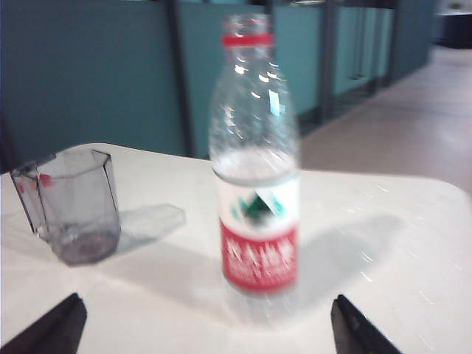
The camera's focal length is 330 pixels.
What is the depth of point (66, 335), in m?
0.085
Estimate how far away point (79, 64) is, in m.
1.525
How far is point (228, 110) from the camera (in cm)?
21.8
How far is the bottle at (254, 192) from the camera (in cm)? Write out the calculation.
Actual size ≈ 19.5 cm
Edge pixels: (254, 14), (254, 292)
Size in the image = 292 − 14 = 278 px
Distance = focal length × actual size / size in the image = 330 × 19.5 / 278 = 23.1 cm
